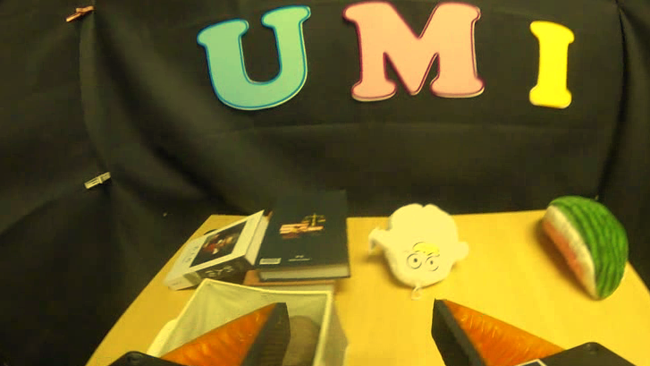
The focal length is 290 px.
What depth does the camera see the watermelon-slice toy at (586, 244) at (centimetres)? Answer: 37.8
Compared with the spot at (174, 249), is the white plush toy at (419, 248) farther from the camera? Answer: No
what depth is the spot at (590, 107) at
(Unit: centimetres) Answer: 64.5
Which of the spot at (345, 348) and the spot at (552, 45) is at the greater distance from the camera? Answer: spot at (552, 45)
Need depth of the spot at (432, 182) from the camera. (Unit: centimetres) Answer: 84.8
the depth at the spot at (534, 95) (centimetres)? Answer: 67.5
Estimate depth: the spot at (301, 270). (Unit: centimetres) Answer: 47.5
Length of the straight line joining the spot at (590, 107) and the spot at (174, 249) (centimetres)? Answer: 162.7
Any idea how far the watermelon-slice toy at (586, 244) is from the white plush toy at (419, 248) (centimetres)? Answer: 34.3
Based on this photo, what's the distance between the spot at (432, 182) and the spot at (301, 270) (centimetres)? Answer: 55.0
